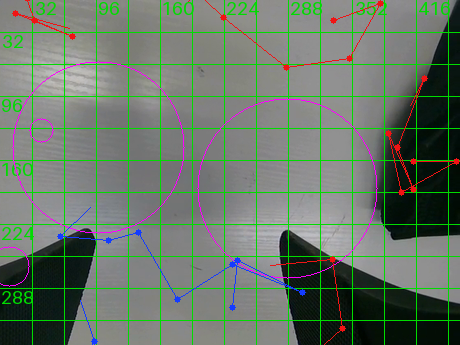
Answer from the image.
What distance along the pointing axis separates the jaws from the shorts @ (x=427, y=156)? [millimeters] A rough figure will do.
113mm.

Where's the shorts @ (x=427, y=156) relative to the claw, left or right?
Right, judging by the image.

